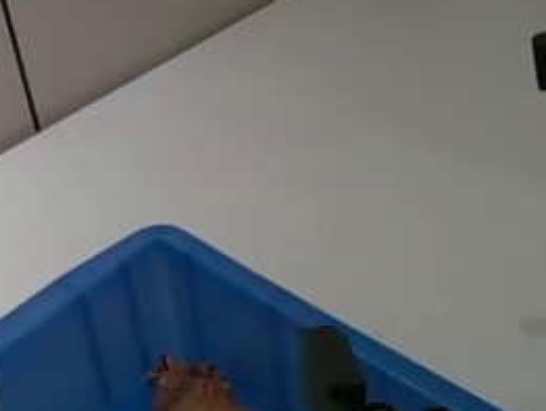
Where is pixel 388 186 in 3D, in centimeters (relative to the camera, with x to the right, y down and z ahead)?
(6.3, -1.2, 48.4)

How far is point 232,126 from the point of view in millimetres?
547

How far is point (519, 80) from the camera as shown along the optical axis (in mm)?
562

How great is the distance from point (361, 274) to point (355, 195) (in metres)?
0.065

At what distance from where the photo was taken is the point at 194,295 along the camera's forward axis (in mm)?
348

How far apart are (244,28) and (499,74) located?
202 mm

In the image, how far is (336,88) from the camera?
0.576 m

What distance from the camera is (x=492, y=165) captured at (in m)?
0.493

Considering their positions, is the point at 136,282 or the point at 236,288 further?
the point at 136,282

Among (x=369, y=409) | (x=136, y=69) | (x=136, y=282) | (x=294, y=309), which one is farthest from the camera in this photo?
(x=136, y=69)

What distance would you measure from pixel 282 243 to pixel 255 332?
0.420 ft

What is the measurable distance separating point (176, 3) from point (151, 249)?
1.086 ft

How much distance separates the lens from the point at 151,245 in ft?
1.128

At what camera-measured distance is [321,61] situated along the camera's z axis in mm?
608

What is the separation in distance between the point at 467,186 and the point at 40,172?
25.6 centimetres

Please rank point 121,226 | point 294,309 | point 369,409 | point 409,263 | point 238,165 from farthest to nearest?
1. point 238,165
2. point 121,226
3. point 409,263
4. point 294,309
5. point 369,409

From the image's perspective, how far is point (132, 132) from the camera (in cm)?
55.0

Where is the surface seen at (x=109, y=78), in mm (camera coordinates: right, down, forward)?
(-121, -94, 601)

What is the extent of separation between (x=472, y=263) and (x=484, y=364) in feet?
0.207

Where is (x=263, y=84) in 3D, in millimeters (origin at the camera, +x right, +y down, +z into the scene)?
(-7, -86, 590)

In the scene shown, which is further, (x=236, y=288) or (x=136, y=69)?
(x=136, y=69)

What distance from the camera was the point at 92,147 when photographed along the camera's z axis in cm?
53.8
